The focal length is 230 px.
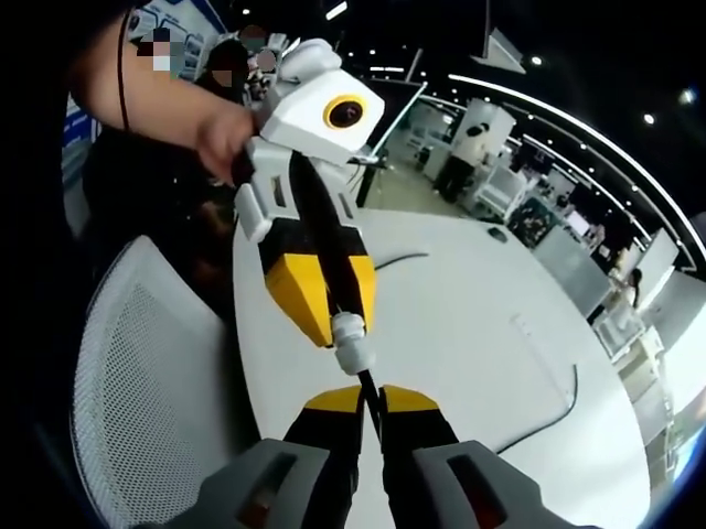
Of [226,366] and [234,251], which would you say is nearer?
[226,366]

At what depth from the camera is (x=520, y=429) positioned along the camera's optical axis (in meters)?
0.278

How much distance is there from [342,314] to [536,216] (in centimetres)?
292.1

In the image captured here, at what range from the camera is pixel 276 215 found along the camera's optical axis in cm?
11.5

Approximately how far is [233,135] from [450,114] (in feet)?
18.556

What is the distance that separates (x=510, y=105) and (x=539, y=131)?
843 millimetres

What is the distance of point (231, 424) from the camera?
0.674 feet

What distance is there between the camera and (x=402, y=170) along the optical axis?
381.4 cm

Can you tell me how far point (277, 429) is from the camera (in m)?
0.214

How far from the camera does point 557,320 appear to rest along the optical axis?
22.92 inches

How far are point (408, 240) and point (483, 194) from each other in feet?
8.058

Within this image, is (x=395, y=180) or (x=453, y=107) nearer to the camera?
(x=395, y=180)

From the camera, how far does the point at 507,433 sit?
10.60 inches

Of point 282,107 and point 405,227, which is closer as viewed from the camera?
point 282,107

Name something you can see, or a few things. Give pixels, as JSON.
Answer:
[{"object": "white cable gland", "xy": [352, 341]}]

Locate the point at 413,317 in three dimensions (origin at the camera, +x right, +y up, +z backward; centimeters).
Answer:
(8.8, -7.9, -40.8)

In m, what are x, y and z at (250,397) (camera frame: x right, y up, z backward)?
(-0.137, -0.149, -0.231)

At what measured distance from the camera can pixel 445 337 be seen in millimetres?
395
